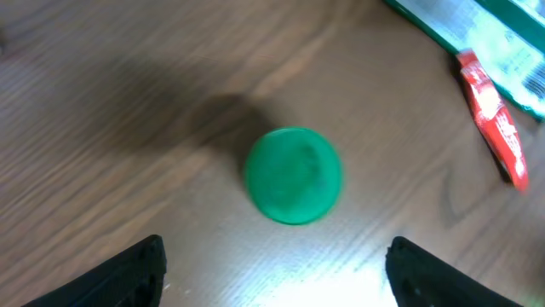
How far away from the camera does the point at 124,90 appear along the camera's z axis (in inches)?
10.09

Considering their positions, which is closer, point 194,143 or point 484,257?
point 194,143

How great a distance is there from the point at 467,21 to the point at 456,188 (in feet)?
0.586

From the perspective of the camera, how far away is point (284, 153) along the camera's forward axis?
176 mm

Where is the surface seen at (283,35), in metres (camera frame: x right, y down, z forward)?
(0.010, -0.121, 0.282)

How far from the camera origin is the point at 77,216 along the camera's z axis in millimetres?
238

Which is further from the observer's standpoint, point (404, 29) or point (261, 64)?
point (404, 29)

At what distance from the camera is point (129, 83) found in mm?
258

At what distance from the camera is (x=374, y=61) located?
291 mm

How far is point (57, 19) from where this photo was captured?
0.257 metres

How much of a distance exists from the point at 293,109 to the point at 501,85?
232mm

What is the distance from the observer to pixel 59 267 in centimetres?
23.2

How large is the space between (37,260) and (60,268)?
2.0cm

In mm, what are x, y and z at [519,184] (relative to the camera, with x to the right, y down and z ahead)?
(255, 32, 284)

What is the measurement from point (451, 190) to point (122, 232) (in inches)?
12.66

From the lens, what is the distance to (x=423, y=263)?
0.074 meters

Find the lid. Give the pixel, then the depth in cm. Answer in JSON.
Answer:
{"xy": [293, 174], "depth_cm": 17.5}
